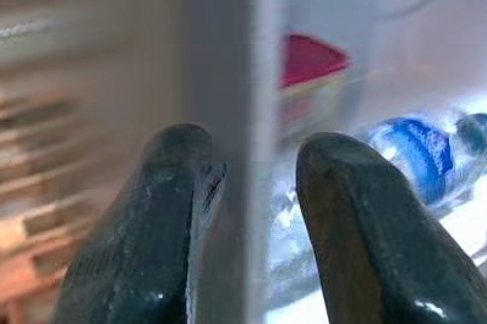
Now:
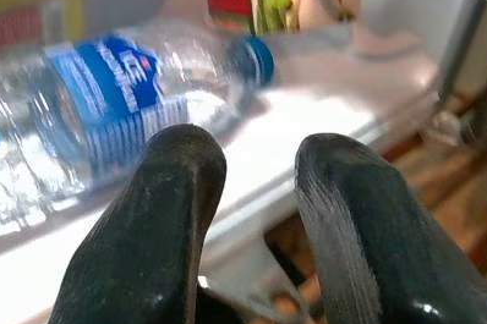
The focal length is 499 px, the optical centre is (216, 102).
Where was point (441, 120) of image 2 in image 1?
out of view
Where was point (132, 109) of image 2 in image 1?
[440, 173]
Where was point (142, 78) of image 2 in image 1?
[442, 151]
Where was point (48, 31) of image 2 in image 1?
[319, 112]
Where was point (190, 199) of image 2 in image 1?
on the gripper
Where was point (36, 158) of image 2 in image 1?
hidden
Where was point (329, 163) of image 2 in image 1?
on the gripper
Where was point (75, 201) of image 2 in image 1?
hidden
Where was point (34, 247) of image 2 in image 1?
hidden
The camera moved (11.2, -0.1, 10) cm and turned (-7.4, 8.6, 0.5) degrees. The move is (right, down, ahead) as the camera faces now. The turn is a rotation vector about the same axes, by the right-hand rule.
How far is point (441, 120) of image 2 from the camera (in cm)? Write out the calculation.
Same point in image 1: out of view, so can't triangulate
Depth by eye: about 33.6 cm
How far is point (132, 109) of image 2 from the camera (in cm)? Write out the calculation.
Same point in image 1: (440, 173)
Lens distortion: small
Corrected for the turn = (440, 173) rotated by (7.4, -8.6, -0.5) degrees = (354, 104)
Parallax in x = 354 - 132 = 222 px
Pixels from centre = 354 - 216 = 138 px
Depth = (focal length * move right - pixels from centre * move ahead) / parallax = (499 * 11.2 - 138 * 10) / 222 = (5588.8 - 1380) / 222 = 4208.8 / 222 = 19.0 cm
